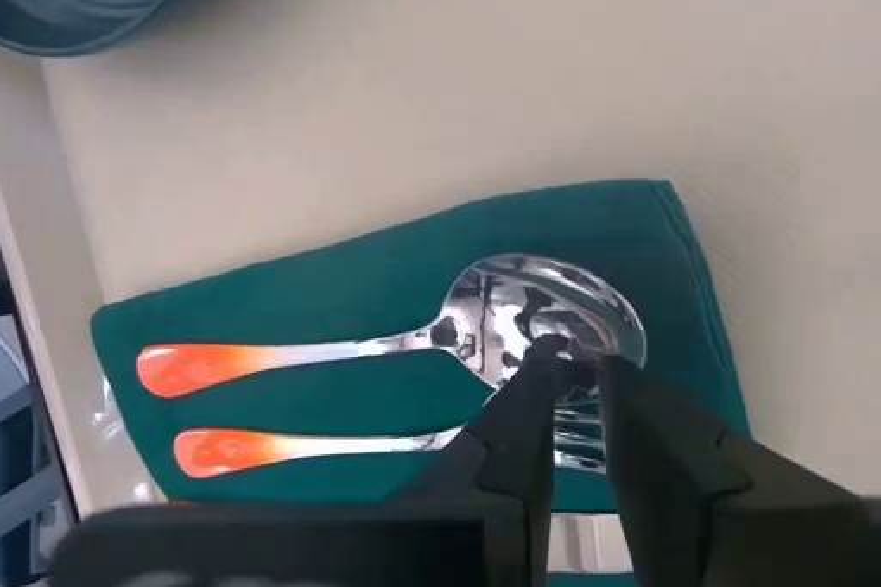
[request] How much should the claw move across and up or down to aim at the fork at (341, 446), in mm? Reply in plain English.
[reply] Move 73 mm to the left and 62 mm down.
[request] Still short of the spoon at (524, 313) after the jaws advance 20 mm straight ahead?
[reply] yes
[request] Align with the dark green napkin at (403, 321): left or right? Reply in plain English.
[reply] Confirmed: left.
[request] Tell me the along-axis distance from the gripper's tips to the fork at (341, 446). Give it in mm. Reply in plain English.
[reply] About 65 mm.
